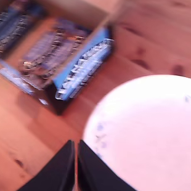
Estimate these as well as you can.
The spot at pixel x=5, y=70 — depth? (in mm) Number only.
393
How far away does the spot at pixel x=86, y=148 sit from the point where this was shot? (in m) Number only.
0.122
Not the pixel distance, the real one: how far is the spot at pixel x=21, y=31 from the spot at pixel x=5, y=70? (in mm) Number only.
128
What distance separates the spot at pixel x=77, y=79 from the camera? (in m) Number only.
0.391
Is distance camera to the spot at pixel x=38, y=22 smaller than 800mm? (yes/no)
yes
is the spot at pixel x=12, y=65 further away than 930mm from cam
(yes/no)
no
